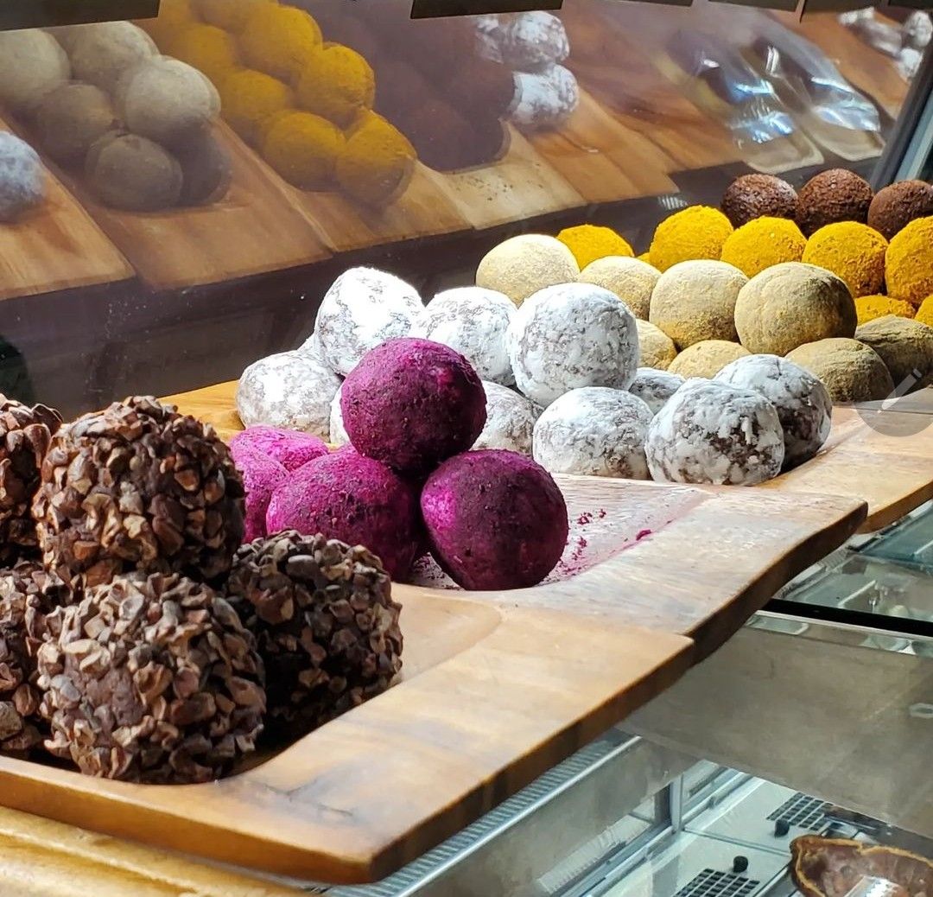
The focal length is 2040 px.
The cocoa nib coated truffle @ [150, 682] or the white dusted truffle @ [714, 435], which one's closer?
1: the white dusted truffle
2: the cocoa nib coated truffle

2

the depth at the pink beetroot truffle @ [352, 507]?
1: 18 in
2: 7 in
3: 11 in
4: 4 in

1

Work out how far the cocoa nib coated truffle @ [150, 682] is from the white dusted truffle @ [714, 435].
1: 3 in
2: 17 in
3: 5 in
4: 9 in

4

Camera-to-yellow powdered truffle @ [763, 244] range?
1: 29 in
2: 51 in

1

